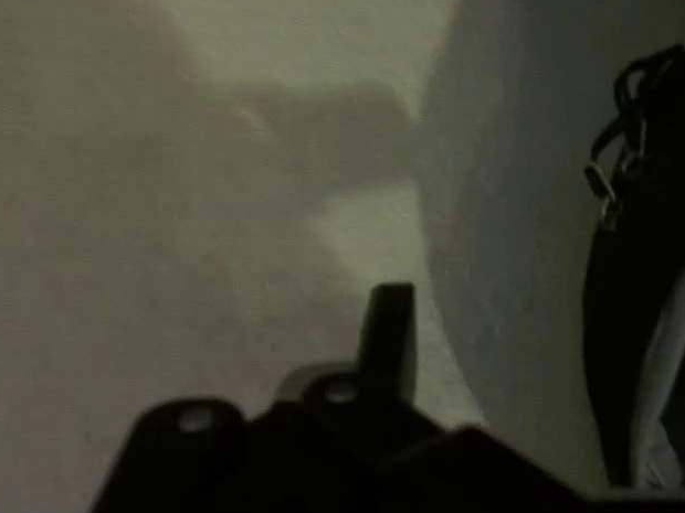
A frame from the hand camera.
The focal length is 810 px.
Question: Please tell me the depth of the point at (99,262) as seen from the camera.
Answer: 25.9 cm

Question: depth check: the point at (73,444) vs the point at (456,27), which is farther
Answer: the point at (456,27)

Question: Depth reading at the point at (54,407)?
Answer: 23.7 cm

